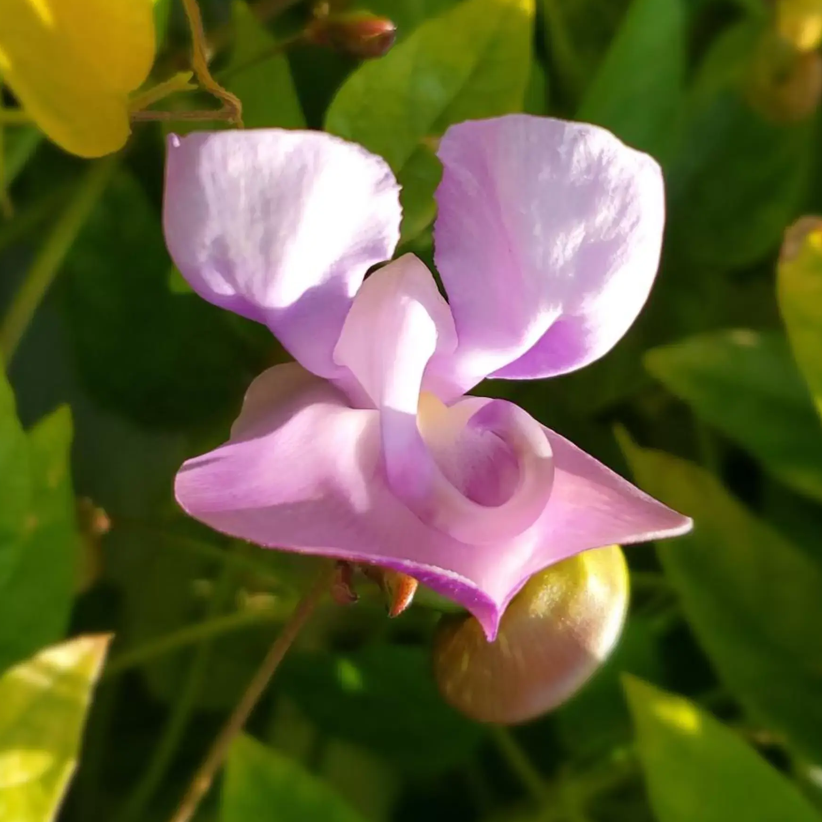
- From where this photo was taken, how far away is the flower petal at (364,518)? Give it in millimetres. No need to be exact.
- 151 millimetres
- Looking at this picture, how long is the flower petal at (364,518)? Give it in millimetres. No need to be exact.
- 36 millimetres
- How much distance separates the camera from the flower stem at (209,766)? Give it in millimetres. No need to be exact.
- 180 millimetres
